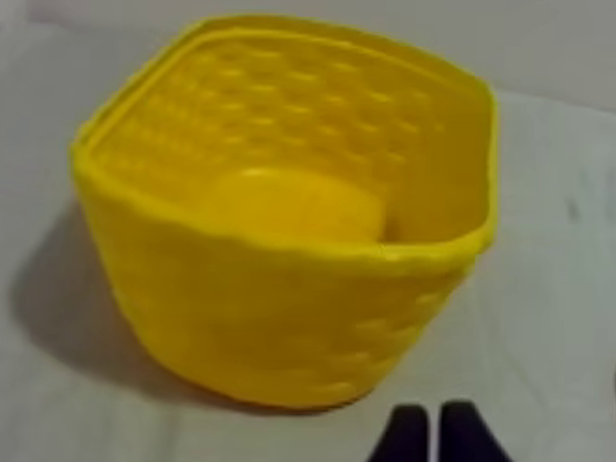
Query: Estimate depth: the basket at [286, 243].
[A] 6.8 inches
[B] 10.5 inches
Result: B
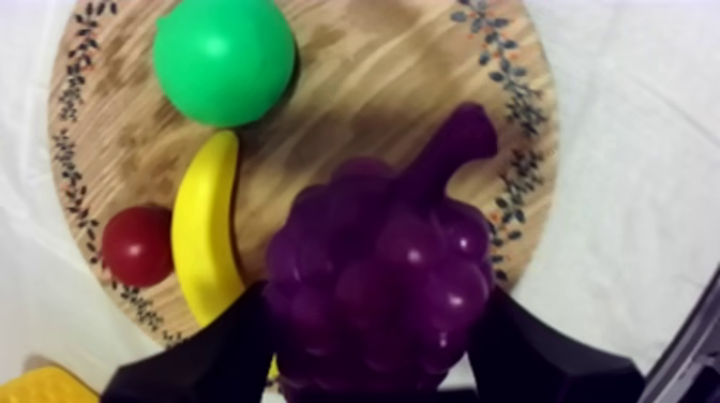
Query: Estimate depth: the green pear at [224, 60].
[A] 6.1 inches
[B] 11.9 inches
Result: A
